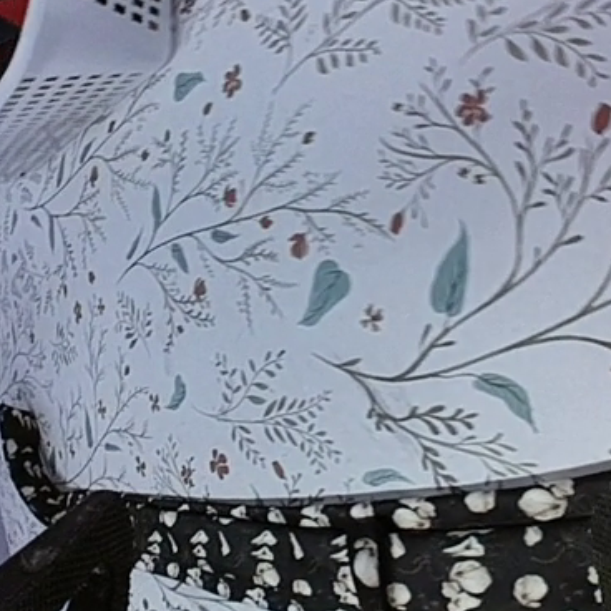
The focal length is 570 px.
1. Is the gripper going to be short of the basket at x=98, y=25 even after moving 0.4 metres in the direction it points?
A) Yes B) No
B)
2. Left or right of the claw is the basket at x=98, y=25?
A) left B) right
A)
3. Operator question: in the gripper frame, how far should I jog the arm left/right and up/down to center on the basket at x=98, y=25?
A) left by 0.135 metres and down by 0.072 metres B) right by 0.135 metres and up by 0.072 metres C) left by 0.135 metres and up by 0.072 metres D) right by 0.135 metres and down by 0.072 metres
C)
